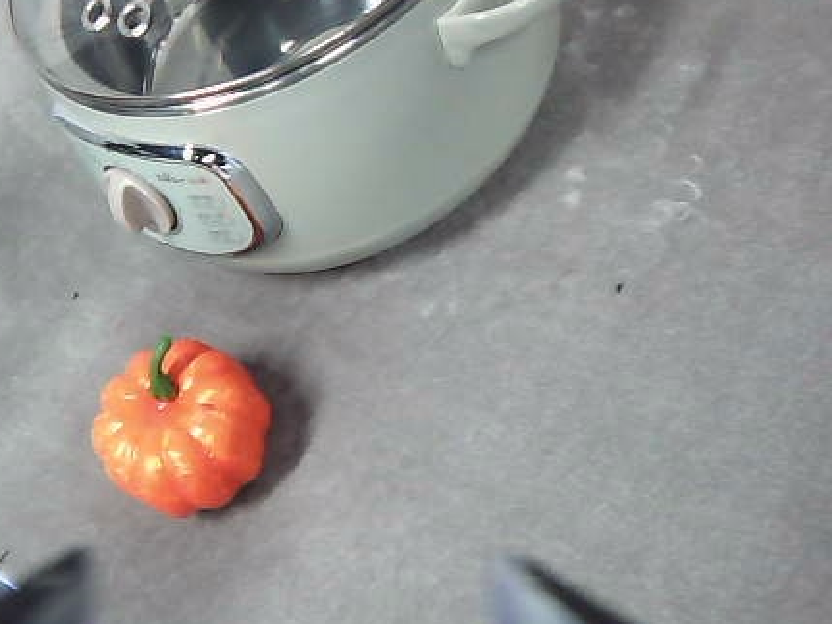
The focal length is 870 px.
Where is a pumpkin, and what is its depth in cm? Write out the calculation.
Position in the image: (180, 426)
Endpoints: (122, 490), (245, 368)
Span in pixels = sqrt((245 - 122)^2 + (490 - 368)^2) = 173 px
Physical span: about 7.8 cm
Depth = focal length * physical span / span in pixels = 870 * 7.8 / 173 = 39.2 cm
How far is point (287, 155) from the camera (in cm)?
35.4
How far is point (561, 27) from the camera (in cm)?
46.3
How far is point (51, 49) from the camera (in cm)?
40.4
